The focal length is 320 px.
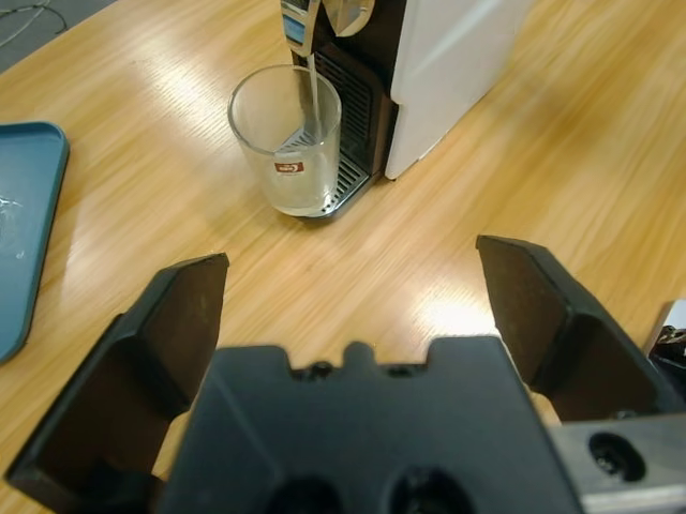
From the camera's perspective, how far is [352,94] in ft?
0.731

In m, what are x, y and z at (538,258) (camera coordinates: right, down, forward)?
(0.052, -0.005, 0.088)

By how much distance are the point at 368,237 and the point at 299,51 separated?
0.511ft

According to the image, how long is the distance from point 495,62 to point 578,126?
13.2 cm

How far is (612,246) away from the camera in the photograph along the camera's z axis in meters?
0.307

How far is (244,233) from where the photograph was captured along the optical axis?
11.54 inches

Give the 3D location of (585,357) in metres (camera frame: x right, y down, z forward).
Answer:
(0.055, 0.019, 0.074)

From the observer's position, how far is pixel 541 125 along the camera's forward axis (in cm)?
34.8

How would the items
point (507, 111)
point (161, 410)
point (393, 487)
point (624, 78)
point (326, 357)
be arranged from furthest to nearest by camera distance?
1. point (624, 78)
2. point (507, 111)
3. point (326, 357)
4. point (161, 410)
5. point (393, 487)

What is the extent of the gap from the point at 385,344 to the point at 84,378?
227mm

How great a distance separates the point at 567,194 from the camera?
0.323 metres

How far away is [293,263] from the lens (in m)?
0.287

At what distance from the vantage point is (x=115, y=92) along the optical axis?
1.095 ft

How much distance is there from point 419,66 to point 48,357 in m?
0.351

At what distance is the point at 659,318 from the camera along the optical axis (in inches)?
11.31

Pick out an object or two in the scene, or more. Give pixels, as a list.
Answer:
- glass (286, 138)

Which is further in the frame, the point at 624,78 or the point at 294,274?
the point at 624,78

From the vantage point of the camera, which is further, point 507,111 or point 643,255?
point 507,111
